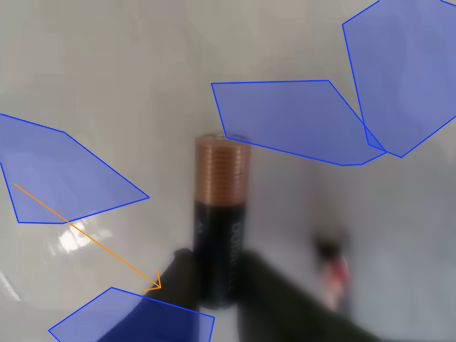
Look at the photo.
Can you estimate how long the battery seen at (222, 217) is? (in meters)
0.046 m

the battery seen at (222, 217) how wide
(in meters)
0.013 m

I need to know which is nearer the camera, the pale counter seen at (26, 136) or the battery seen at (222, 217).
The battery

